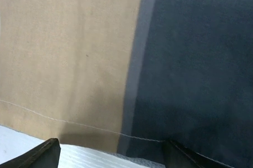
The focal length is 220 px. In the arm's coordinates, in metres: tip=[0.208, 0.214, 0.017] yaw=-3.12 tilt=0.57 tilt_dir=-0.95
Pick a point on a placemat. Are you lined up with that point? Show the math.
Placemat: at (68, 52)
Spot straight below the gripper: (113, 139)
Offset right in the image ≈ -0.033 m
Offset up in the image ≈ 0.058 m
Image right, in the arm's axes = (cos(yaw), sin(yaw)) = (cos(-3.12), sin(-3.12)) = (-1.000, -0.022)
Image up, in the arm's axes = (-sin(yaw), cos(yaw)) = (0.022, -1.000)
Move = offset right × image right + offset up × image up = -0.033 × (-1.000, -0.022) + 0.058 × (0.022, -1.000) = (0.034, -0.057) m
Target = tip + move = (0.208, 0.214) + (0.034, -0.057) = (0.242, 0.157) m
Length of the move = √(0.034² + (-0.057)²) = 0.066 m
Lined up (within 0.02 m)? 0.066 ≥ 0.02, so no
